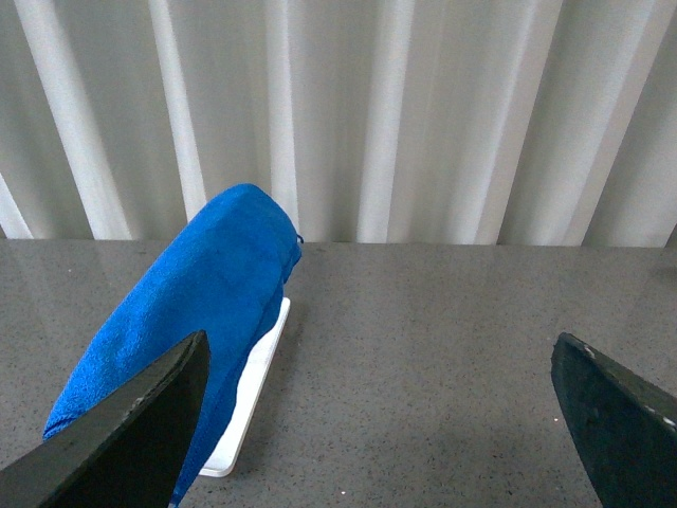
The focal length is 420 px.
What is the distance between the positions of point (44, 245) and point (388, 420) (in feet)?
2.032

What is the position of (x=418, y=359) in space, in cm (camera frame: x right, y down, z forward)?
(9.2, 11.4, 48.5)

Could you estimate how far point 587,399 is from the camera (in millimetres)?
87

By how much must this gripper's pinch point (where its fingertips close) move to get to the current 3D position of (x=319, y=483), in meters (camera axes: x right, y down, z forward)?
(-0.024, 0.167, 0.253)

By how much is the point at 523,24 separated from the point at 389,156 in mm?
236

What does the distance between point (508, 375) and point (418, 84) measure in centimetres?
39.6

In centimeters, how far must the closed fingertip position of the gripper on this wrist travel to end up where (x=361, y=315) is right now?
45.1

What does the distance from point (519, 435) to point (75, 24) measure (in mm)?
703

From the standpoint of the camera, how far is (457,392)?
0.445m

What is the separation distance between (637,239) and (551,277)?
232 mm

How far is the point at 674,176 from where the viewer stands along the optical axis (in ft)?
2.182

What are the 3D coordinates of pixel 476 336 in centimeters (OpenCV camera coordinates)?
(17.2, 9.4, 52.4)

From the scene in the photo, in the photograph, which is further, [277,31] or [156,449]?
[277,31]

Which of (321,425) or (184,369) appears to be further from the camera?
(321,425)

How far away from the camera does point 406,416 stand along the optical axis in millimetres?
416

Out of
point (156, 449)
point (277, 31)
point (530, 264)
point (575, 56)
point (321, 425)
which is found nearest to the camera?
point (156, 449)

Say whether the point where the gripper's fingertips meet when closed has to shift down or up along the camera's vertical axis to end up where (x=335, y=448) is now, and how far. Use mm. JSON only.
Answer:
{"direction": "down", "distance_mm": 150}

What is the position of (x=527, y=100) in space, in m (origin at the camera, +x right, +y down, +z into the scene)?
(0.268, -0.227, 0.595)

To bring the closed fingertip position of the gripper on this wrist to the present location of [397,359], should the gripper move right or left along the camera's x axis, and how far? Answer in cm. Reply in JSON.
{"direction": "right", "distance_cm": 5.9}

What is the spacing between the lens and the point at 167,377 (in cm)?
8.1

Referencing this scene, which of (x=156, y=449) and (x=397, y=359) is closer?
(x=156, y=449)

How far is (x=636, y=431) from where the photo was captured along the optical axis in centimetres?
7.6

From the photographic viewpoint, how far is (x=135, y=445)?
2.80 inches

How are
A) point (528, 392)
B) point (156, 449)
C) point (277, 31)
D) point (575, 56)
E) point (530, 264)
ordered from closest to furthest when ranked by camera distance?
point (156, 449)
point (528, 392)
point (277, 31)
point (575, 56)
point (530, 264)

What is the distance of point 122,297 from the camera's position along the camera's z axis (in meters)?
0.567

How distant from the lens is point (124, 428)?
0.068 metres

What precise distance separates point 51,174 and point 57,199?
45 millimetres
